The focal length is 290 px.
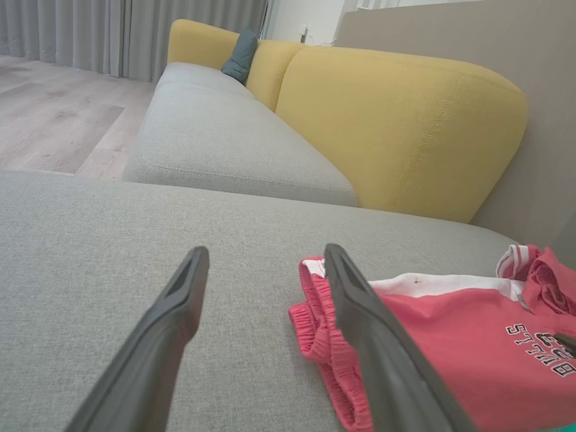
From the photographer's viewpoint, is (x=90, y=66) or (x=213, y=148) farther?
(x=90, y=66)

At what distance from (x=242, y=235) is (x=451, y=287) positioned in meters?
0.227

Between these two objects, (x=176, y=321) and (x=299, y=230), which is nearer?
(x=176, y=321)

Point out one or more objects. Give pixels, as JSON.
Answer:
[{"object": "shorts", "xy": [481, 354]}]

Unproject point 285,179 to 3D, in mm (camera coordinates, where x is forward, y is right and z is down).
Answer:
(678, -7, -84)

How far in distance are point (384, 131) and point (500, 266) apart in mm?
465

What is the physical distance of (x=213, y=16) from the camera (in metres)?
3.193

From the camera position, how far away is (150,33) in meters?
3.065

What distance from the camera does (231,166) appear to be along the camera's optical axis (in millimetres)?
638

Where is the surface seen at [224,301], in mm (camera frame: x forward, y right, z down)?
(247, -55, 74)

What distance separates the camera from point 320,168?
2.585 feet

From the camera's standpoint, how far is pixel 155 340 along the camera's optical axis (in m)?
0.064

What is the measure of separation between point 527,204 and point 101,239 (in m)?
0.915

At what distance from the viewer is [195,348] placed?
0.668ft

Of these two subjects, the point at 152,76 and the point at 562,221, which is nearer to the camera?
the point at 562,221

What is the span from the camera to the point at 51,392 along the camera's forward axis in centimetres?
15.3

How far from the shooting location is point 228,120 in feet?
2.889

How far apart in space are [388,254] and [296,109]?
1.099m
